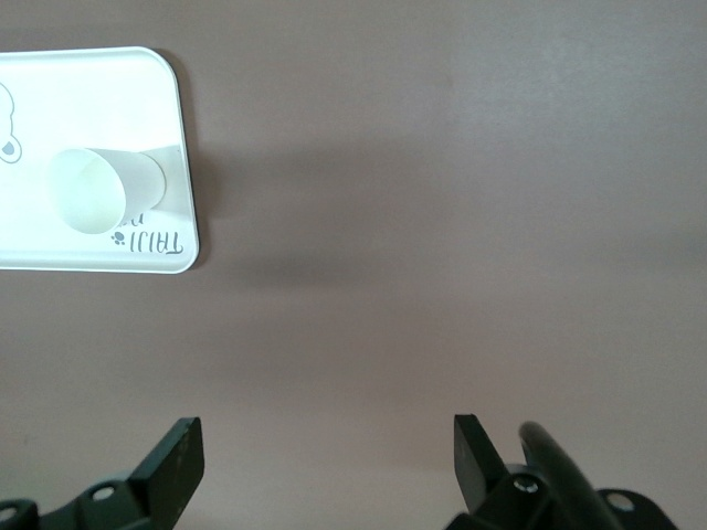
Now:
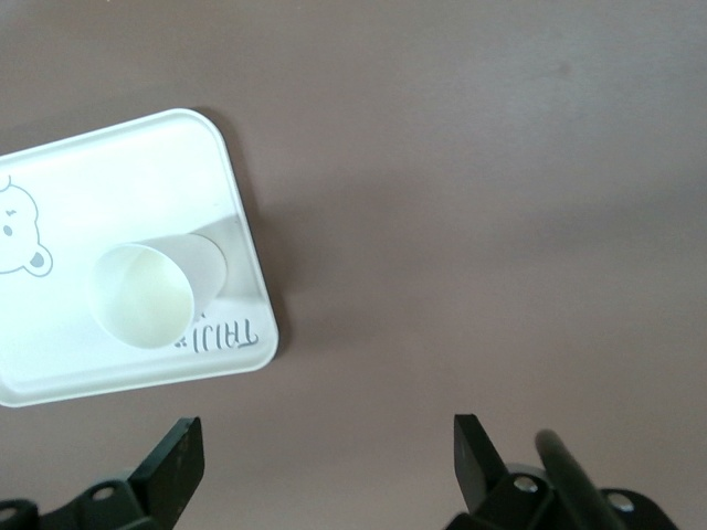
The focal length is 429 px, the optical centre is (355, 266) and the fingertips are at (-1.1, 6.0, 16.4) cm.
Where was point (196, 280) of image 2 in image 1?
[135, 190]
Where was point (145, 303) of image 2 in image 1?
[91, 199]
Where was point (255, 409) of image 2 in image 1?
[172, 306]
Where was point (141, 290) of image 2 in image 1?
[90, 189]
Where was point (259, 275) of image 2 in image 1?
[189, 198]
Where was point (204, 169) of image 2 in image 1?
[158, 102]
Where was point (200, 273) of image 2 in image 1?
[142, 186]
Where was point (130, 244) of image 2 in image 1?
[84, 149]
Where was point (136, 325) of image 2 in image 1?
[81, 215]
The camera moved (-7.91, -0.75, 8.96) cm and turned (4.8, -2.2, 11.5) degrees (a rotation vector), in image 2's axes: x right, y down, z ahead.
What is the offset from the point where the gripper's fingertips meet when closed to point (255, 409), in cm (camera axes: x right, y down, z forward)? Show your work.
In image 1: (172, 306)
Lens distortion: small
Without the rotation = (172, 306) rotated by (-4.8, 2.2, -11.5) degrees = (204, 376)
Disparity in x = 204 - 255 = -51 px
Pixels from centre = 204 - 355 = -151 px
Depth = (focal length * move right - pixels from centre * move ahead) / disparity = (429 * (-7.91) - (-151) * 8.96) / (-51) = (-3393.39 - (-1352.96)) / (-51) = -2040.43 / (-51) = 40.0 cm
Right of the camera = (x - centre x) * depth / focal length = (255 - 355) * 40.0 / 429 = -9.3 cm
Down from the camera = (y - centre y) * depth / focal length = (409 - 266) * 40.0 / 429 = 13.3 cm
From the fingertips = (right, down, depth) - fingertips = (-9.3, 13.3, 40.0) - (-1.1, 6.0, 16.4) = (-8.2, 7.3, 23.6) cm
If I closed now, would that point be between the fingertips? no
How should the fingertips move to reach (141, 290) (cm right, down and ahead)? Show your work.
In image 1: (90, 189)
Lens distortion: small, but the shift is too small to rely on once the turn is undone
Estimated depth ≈ 32.9 cm
Right of the camera ≈ -16.6 cm
Down from the camera ≈ 1.9 cm
From the fingertips = (right, down, depth) - fingertips = (-16.6, 1.9, 32.9) - (-1.1, 6.0, 16.4) = (-15.5, -4.1, 16.5) cm
If I closed now, would that point be between the fingertips? no
